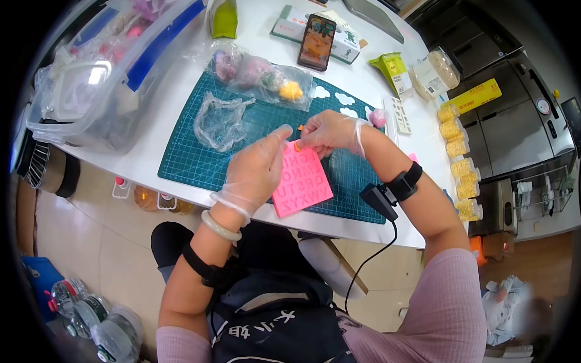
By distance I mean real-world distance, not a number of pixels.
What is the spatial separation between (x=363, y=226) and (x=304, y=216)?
134mm

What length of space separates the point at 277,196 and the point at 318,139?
112 millimetres

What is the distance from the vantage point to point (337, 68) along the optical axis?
44.9 cm

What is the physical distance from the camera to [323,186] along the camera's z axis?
13.22 inches

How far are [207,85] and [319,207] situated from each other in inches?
12.32

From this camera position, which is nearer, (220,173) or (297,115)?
(220,173)

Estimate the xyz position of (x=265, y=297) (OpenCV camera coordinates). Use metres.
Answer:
(-0.057, 0.248, 0.357)

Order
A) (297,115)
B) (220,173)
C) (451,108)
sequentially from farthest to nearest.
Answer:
(451,108) → (297,115) → (220,173)

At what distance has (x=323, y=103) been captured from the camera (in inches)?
15.30

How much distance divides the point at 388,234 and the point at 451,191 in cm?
46.9

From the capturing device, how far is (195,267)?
231 mm

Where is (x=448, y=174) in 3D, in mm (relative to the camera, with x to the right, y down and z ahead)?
(638, -32, 584)

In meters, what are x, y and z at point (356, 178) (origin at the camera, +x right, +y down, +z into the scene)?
(0.134, -0.006, 0.374)

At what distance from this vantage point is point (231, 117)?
0.31 meters

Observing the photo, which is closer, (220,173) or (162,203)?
(220,173)

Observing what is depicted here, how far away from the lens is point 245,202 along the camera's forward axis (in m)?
0.24

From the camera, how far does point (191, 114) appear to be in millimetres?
290

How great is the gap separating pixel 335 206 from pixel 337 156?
102mm

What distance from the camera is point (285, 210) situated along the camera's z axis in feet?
1.00

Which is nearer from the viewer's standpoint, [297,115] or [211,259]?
[211,259]

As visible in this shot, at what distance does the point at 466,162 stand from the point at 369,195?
62.9cm

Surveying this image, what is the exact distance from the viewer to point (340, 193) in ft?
1.16

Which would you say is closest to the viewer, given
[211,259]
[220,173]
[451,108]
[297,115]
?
[211,259]
